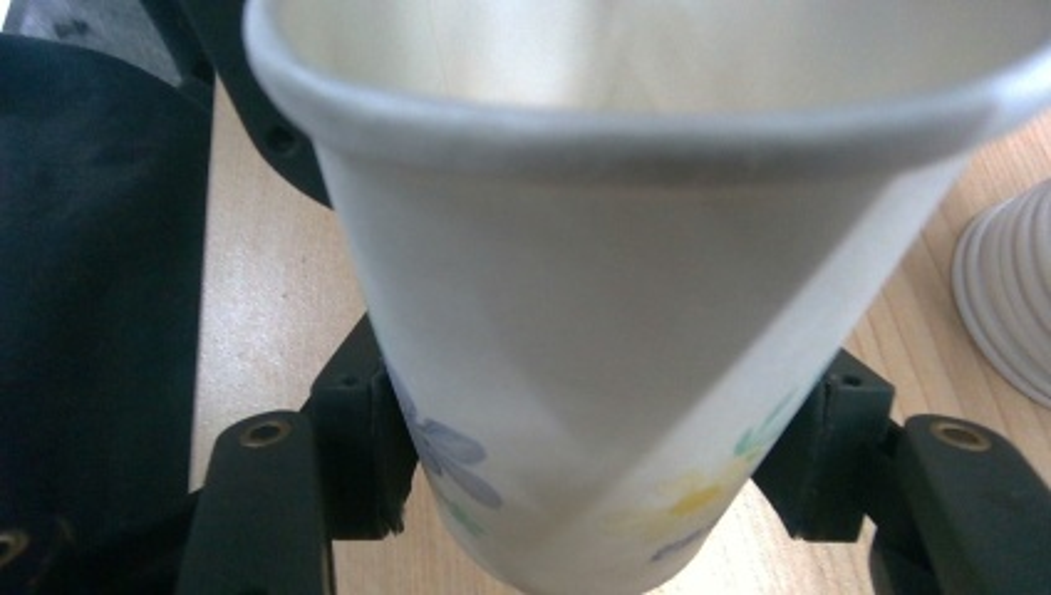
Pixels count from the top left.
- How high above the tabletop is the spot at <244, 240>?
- Approx. 0mm
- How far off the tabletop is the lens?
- Approx. 149mm
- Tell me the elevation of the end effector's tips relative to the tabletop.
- Approx. 41mm
